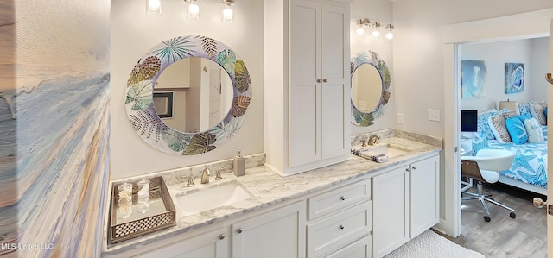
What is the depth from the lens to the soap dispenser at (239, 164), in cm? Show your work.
Opposite edges: (239, 149), (239, 176)
Physical size across the line of sight ≈ 19.3 cm
Apparent size = 176 - 149 = 27 px
Focal length ≈ 280 px
Distance from the camera = focal length * physical size / apparent size = 280 * 19.3 / 27 = 200.1 cm
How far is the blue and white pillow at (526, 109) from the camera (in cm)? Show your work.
Opposite edges: (519, 114), (535, 102)
Physical size across the line of sight ≈ 35.0 cm
Apparent size = sqrt((535 - 519)^2 + (114 - 102)^2) = 20 px
Distance from the camera = focal length * physical size / apparent size = 280 * 35.0 / 20 = 490.0 cm
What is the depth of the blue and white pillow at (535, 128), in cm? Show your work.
Opposite edges: (531, 117), (537, 143)
Physical size across the line of sight ≈ 37.9 cm
Apparent size = sqrt((537 - 531)^2 + (143 - 117)^2) = 27 px
Distance from the camera = focal length * physical size / apparent size = 280 * 37.9 / 27 = 393.0 cm
